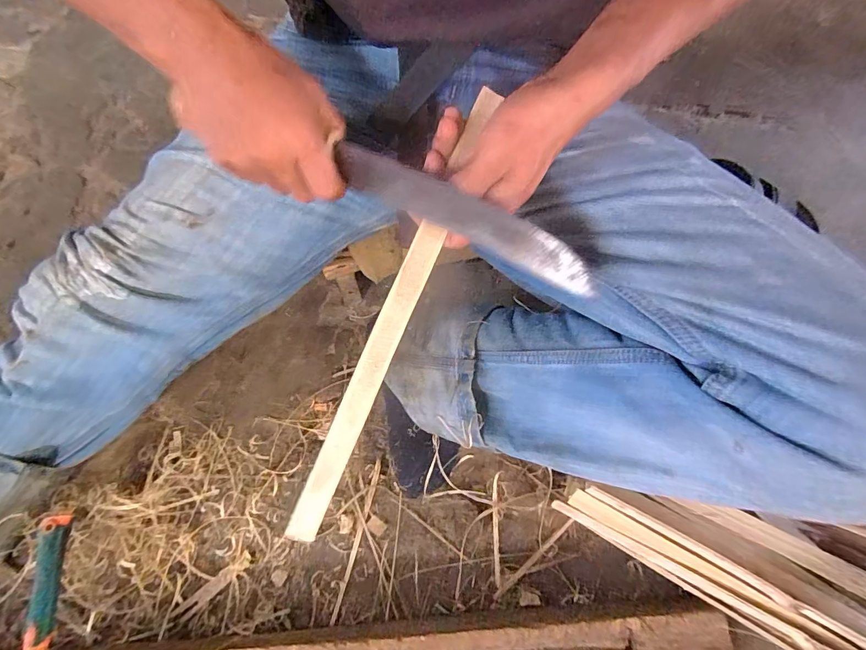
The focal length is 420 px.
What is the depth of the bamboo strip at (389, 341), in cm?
30.3
